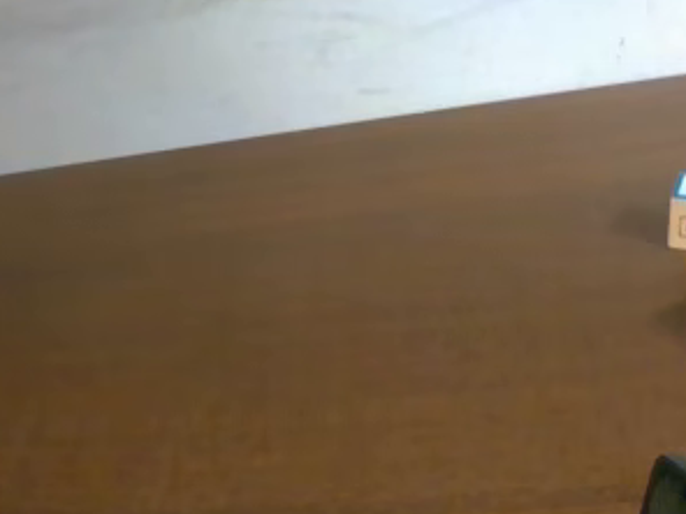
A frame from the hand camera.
Depth of the spot at <494, 52> from the viewer, in inches? Around 23.3 inches
which one is more distant the spot at <110, 346> or the spot at <573, 346> The spot at <110, 346>
depth from camera for the spot at <235, 306>
Measure in inches. Around 16.9 inches
Tell me the distance from the camera to the spot at <457, 237>. Measure in inches. Around 18.0 inches
